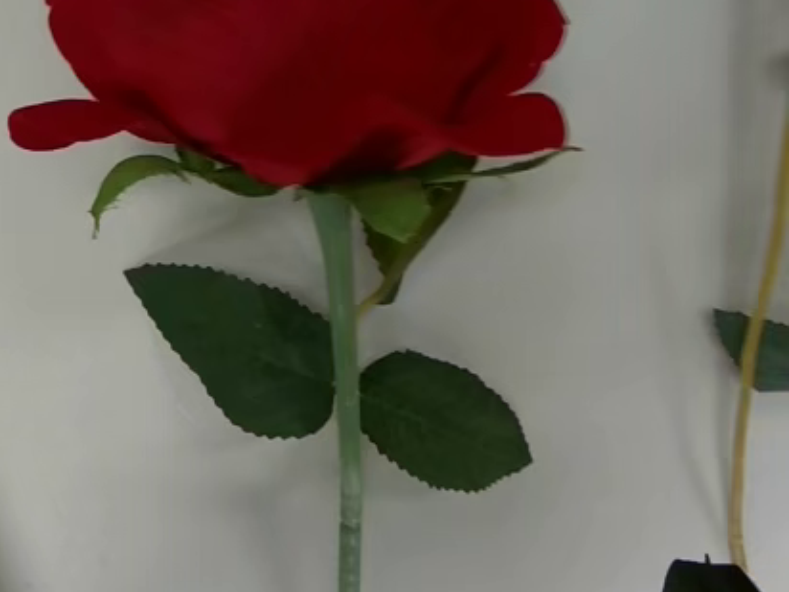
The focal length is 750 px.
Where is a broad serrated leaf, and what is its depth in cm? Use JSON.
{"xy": [435, 424], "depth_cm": 19.0}
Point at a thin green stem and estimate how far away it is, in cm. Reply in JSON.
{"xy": [349, 483], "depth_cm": 17.8}
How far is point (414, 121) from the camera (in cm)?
10.7
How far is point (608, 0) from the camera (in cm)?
17.5
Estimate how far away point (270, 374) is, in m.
0.172
